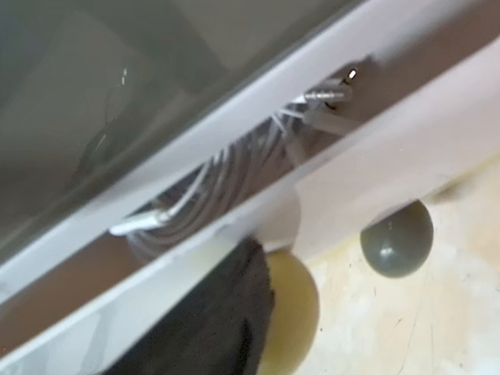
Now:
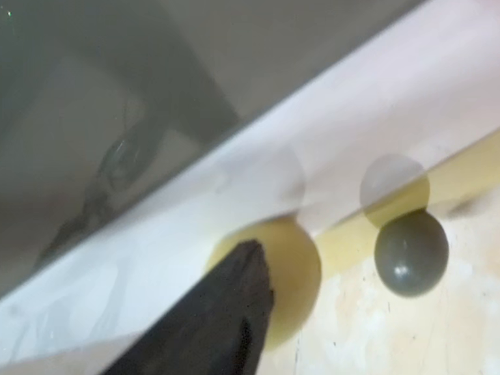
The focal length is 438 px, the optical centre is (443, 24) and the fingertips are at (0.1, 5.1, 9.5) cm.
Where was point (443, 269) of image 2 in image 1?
[427, 252]
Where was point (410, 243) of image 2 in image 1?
[396, 226]
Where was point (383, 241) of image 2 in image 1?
[370, 227]
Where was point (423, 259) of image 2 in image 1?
[409, 242]
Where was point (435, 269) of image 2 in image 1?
[420, 252]
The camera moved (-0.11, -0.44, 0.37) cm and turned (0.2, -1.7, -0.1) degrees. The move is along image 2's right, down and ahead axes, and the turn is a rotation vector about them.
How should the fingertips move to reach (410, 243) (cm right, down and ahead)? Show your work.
Same point in image 1: (396, 226)
Lens distortion: small, but non-square pixels can throw off triangulation
Estimated depth ≈ 16.2 cm
Right of the camera ≈ -1.2 cm
Down from the camera ≈ 7.6 cm
Offset = (right, down, depth) - fingertips = (-1.2, 7.6, 16.2) - (0.1, 5.1, 9.5) = (-1.3, 2.5, 6.7) cm
Would closing now pinch that exact spot? no
